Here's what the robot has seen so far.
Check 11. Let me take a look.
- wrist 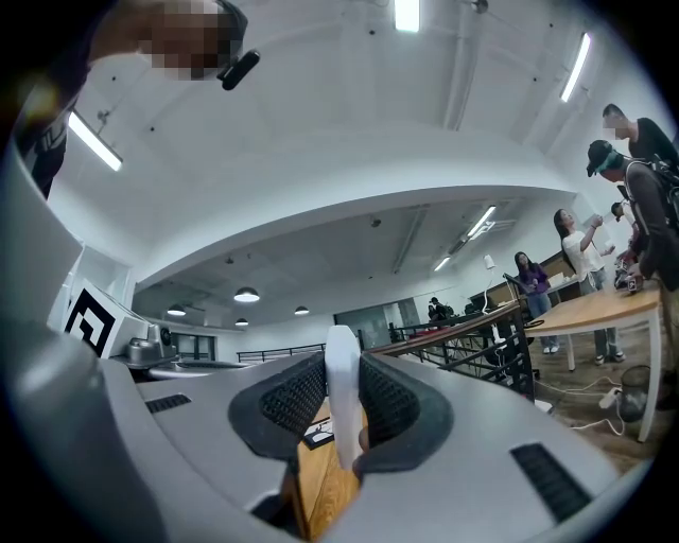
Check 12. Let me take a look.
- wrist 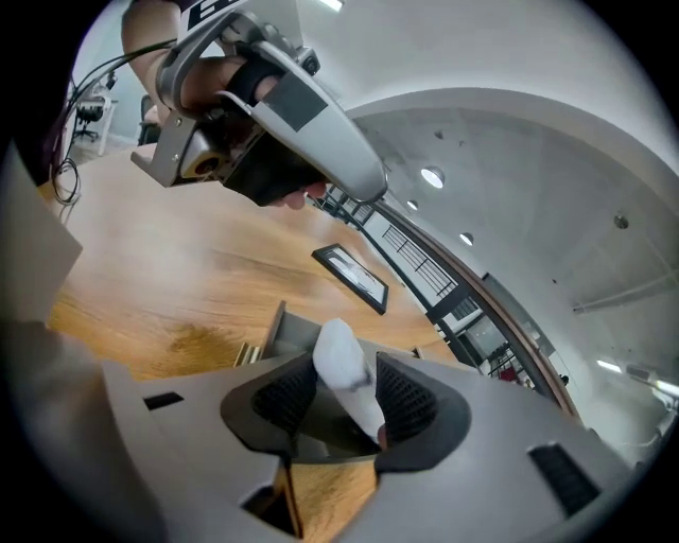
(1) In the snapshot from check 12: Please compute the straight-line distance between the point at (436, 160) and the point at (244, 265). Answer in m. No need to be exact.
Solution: 5.6 m
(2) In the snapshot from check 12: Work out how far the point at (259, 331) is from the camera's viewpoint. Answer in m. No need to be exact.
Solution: 0.2 m
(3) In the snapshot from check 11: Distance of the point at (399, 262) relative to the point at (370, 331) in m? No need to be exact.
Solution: 3.4 m
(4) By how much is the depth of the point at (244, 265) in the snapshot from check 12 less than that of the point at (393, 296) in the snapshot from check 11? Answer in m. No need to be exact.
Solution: 6.6 m
